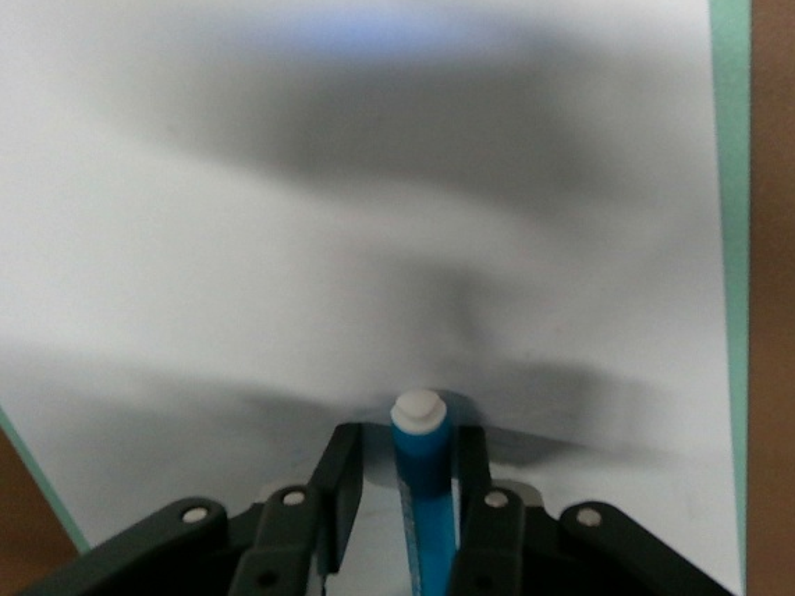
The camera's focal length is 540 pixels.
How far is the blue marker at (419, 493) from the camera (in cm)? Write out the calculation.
Physical span ≈ 1.3 cm
Endpoints: (401, 494), (450, 492)
Span in the image = √((450 - 401)² + (494 - 492)²) = 49 px
Distance = focal length × physical span / span in the image = 540 × 1.3 / 49 = 14.3 cm
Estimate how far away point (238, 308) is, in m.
0.15
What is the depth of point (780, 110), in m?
0.12
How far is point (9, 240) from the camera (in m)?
0.14
